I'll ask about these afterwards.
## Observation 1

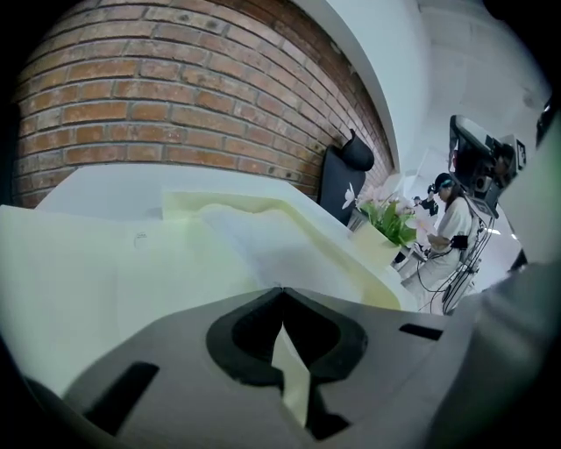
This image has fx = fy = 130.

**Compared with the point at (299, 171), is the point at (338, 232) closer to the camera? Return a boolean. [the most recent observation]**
True

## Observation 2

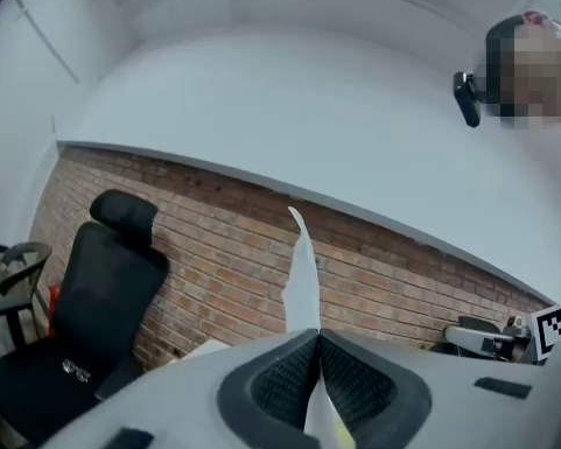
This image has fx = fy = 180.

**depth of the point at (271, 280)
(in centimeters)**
69.1

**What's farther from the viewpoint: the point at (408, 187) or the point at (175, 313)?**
point at (175, 313)

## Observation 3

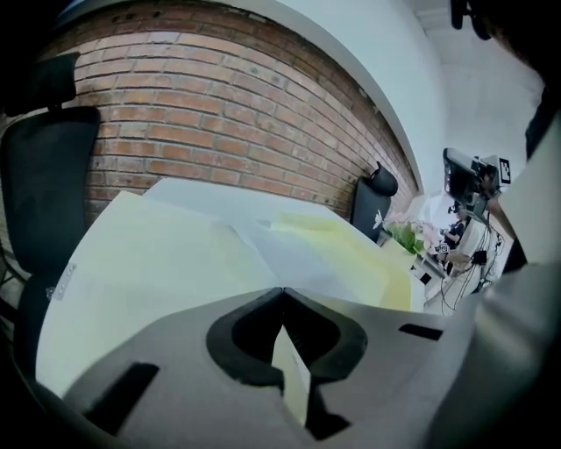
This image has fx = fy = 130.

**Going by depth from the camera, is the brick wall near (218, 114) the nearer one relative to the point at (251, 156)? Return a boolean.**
True

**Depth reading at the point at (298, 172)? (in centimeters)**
59.8

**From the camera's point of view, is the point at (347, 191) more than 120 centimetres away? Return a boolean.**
False

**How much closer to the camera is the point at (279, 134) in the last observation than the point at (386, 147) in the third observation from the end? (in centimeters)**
58.2

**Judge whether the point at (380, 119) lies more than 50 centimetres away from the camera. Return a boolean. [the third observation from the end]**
True

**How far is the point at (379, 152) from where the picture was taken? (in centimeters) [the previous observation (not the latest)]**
66.5

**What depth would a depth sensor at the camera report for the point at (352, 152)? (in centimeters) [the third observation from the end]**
59.7

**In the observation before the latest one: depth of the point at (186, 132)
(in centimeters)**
80.9

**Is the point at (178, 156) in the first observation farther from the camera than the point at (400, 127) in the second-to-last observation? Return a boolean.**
False

